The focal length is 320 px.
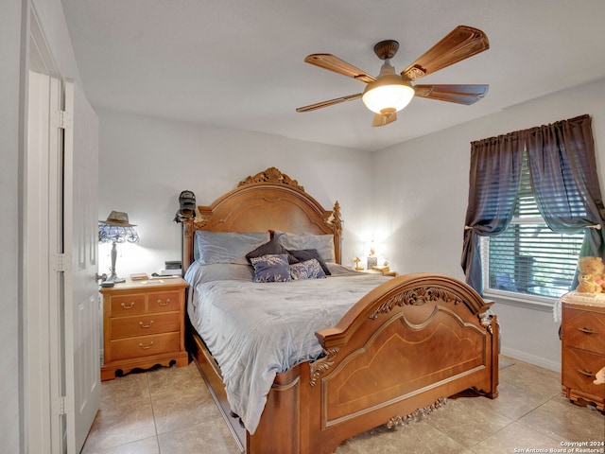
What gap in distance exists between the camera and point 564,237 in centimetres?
299

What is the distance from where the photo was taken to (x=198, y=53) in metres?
2.32

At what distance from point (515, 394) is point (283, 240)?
8.34 feet

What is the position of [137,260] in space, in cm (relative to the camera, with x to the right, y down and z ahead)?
(-181, 37, 348)

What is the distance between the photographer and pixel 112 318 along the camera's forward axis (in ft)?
9.30

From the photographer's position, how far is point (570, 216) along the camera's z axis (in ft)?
9.29

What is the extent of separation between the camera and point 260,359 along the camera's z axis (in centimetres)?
155

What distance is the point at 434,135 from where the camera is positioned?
412 centimetres

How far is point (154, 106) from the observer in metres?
3.27

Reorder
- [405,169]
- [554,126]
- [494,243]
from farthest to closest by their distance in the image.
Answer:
1. [405,169]
2. [494,243]
3. [554,126]

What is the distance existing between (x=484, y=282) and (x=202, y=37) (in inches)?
145

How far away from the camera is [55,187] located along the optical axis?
5.26ft

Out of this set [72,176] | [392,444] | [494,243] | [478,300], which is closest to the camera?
[72,176]

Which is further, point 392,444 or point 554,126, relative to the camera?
point 554,126

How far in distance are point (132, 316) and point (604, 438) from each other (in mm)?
3511

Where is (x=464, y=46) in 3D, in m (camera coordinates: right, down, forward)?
(0.83, -0.92, 1.62)

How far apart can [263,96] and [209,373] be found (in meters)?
2.48

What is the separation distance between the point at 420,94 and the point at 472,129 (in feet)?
6.27

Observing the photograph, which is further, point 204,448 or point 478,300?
point 478,300

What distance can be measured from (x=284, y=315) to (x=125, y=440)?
4.23 feet

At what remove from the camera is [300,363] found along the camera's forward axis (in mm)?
1584

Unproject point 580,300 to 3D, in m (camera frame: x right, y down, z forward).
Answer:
(2.11, 0.56, 2.41)

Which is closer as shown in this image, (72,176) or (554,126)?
(72,176)
